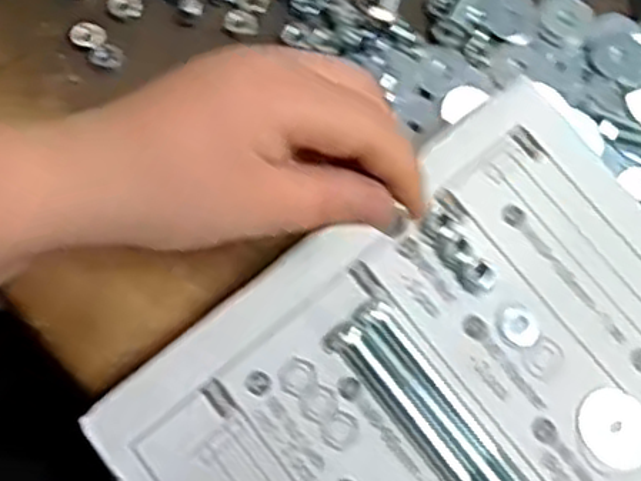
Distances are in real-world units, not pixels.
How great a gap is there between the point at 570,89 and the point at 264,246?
0.554 ft

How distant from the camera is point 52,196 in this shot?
0.268 metres

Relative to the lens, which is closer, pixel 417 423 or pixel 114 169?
pixel 114 169

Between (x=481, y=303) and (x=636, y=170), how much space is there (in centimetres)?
10.7

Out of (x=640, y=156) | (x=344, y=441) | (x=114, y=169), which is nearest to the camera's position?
(x=114, y=169)

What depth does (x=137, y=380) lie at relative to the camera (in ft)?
1.171

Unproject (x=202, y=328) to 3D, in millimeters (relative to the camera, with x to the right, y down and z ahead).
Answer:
(-47, 34, 364)

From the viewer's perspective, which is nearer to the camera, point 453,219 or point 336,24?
point 453,219

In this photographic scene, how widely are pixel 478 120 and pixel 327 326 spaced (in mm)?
117

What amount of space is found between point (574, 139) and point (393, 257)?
4.12 inches

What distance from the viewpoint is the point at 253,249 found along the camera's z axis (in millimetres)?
400

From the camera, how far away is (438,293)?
377mm

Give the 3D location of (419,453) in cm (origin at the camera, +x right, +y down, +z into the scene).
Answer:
(3.9, 8.3, 36.2)

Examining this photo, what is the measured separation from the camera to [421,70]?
42.6 cm

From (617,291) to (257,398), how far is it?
0.520 ft

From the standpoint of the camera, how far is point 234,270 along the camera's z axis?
0.401 metres

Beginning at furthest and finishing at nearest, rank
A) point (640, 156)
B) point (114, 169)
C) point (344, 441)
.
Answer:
point (640, 156) → point (344, 441) → point (114, 169)

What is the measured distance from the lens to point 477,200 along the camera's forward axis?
38.4 centimetres

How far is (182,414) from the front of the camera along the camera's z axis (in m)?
0.357

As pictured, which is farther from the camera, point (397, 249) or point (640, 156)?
point (640, 156)

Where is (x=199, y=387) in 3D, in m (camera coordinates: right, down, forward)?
(-0.047, 0.057, 0.360)

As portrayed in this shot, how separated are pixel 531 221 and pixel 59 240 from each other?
20.4 cm

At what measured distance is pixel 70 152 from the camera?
268mm
